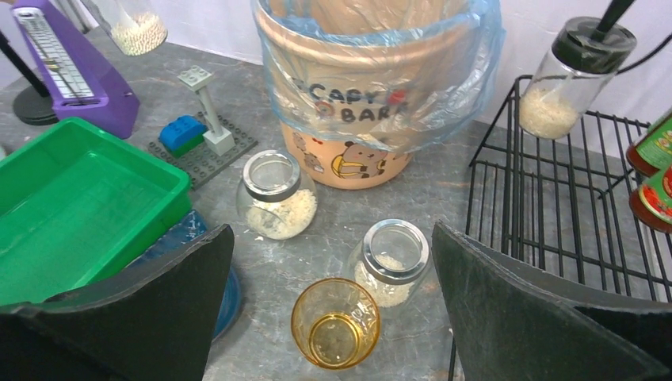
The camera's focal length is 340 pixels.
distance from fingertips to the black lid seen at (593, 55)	0.32 meters
